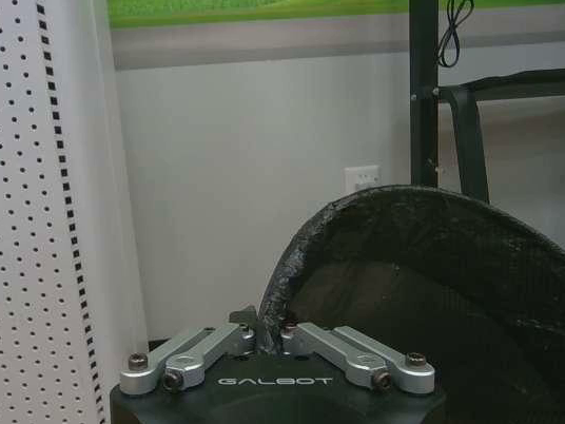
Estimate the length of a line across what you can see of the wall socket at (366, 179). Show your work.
Physical size ≈ 8.3 cm
Opposite edges: (345, 181), (379, 178)
Apparent size = √((379 - 345)² + (181 - 178)²) = 34 px
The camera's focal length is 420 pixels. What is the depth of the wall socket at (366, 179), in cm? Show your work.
Distance = focal length · physical size / apparent size = 420 · 8.3 / 34 = 102.5 cm
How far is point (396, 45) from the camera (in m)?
0.939
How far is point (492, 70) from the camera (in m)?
0.981
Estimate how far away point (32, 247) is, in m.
0.403
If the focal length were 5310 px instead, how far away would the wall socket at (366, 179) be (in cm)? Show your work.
Distance = focal length · physical size / apparent size = 5310 · 8.3 / 34 = 1296.3 cm
